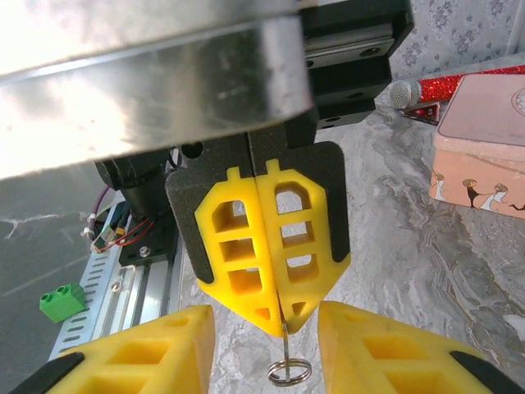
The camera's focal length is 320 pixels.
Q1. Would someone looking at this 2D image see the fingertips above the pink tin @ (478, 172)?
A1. No

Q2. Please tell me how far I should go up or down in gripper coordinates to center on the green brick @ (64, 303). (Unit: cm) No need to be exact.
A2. Down: 17 cm

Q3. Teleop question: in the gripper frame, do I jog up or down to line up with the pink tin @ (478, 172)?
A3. Down

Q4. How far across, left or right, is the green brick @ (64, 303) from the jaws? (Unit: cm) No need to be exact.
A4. Left: 21 cm

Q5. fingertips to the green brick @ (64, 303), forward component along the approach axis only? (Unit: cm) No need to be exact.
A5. 19 cm

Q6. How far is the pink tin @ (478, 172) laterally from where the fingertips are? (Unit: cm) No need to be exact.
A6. Right: 22 cm

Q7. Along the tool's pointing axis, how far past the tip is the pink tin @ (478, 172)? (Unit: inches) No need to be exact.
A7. 9 in

